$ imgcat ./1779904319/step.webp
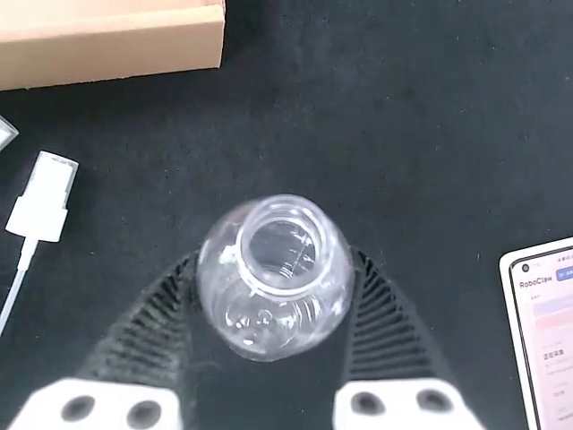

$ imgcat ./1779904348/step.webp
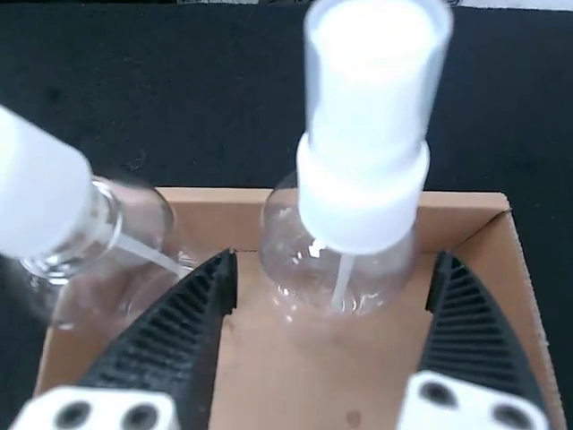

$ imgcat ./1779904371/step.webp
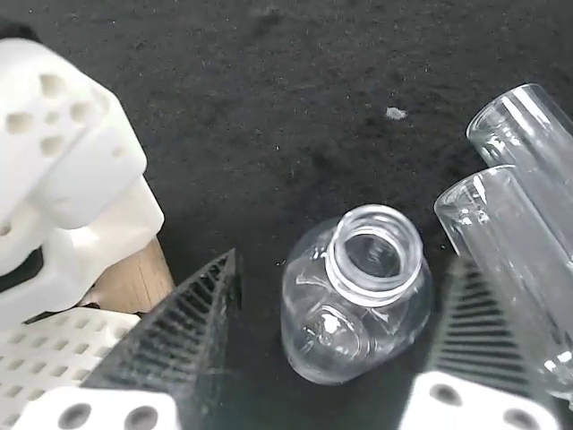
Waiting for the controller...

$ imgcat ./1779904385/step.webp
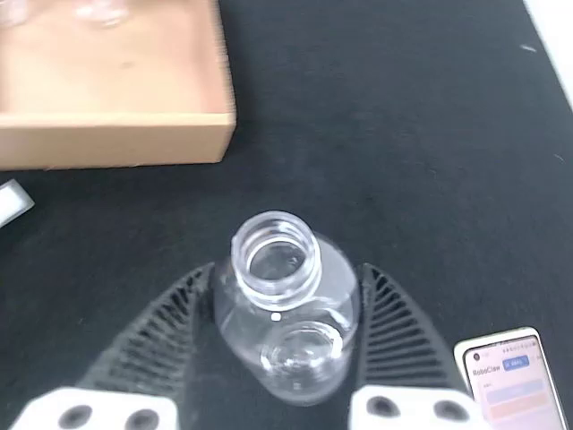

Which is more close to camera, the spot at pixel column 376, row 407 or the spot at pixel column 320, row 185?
spot at pixel column 376, row 407

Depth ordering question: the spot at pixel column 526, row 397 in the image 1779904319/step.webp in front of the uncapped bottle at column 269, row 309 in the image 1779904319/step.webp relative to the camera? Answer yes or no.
no

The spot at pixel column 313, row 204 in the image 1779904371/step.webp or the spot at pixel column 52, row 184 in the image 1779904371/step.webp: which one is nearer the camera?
spot at pixel column 52, row 184 in the image 1779904371/step.webp

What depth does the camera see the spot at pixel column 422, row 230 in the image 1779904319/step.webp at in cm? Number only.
24.7

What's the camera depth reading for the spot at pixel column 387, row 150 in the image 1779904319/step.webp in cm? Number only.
24.5

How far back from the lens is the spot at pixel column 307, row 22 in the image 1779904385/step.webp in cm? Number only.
31.9

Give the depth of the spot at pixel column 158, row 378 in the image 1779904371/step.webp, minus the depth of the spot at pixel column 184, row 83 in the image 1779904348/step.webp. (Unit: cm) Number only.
-13.9

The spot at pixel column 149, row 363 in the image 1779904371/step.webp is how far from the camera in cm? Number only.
8.9

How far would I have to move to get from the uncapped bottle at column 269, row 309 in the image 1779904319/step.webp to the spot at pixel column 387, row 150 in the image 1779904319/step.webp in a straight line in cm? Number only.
16.2

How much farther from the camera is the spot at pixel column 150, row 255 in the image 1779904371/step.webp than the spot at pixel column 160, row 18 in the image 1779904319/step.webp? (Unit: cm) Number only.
2.6

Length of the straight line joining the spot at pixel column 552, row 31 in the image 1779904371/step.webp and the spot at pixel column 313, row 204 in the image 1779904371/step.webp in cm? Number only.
22.6

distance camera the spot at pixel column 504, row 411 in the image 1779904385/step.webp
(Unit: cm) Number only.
27.5

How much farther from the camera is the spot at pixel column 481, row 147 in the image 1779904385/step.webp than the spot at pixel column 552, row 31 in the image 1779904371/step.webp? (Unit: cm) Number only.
4.7

